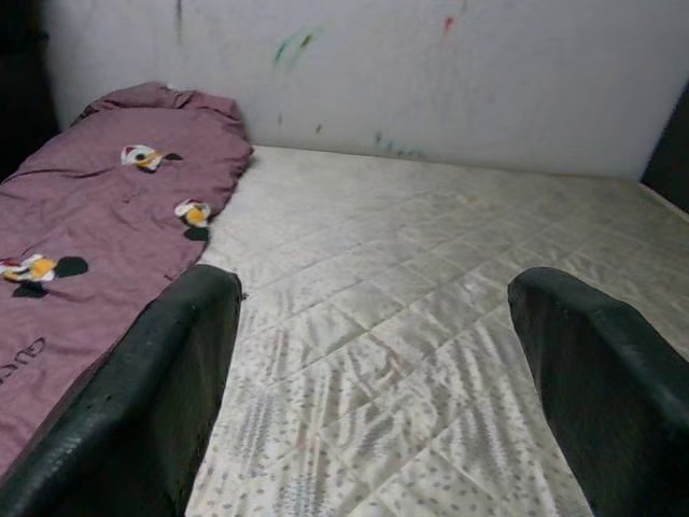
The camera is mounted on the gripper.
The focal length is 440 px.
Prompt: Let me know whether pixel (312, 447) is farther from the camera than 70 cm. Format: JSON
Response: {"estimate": false}

